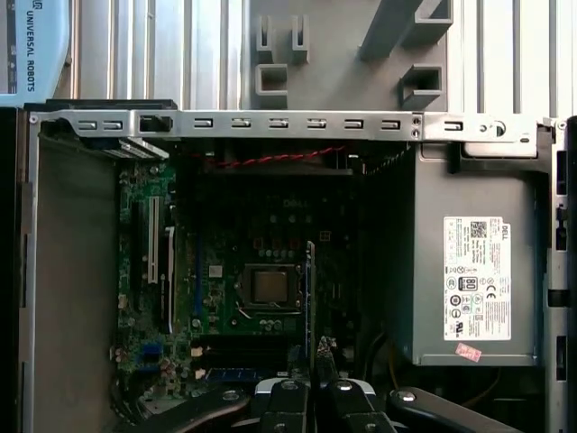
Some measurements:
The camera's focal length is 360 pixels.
the surface at x=494, y=65 depth (from camera) (centimetres) ... 37.9
sensor-to-surface at x=398, y=158 distance (centimetres) ... 25.6
depth to the surface at x=410, y=407 (centimetres) ... 10.7
distance from camera to the surface at x=540, y=277 (centimetres) ... 22.0
closest between the surface at x=528, y=95 and the surface at x=68, y=125 ... surface at x=68, y=125
the surface at x=213, y=336 camera distance (centimetres) ... 36.1
3D dist the surface at x=494, y=65 to the surface at x=410, y=407 (centimetres) ... 39.7
